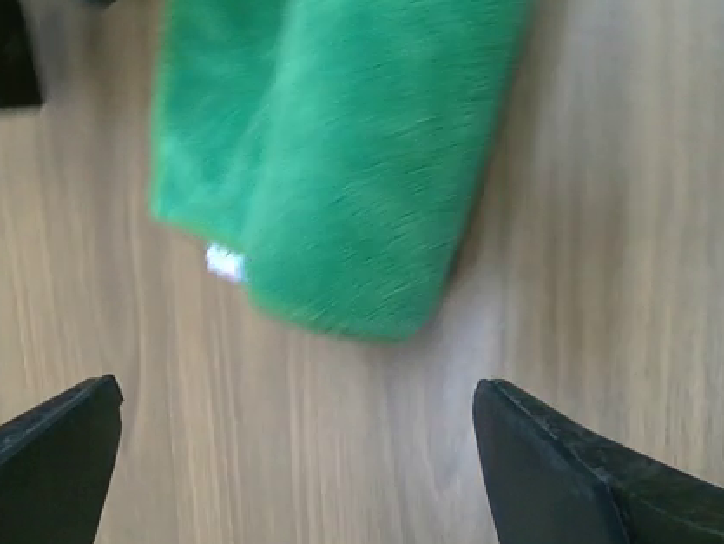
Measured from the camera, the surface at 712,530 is 6.6 cm away.
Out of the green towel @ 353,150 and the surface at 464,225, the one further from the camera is the surface at 464,225.
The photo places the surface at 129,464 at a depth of 27.8 cm.
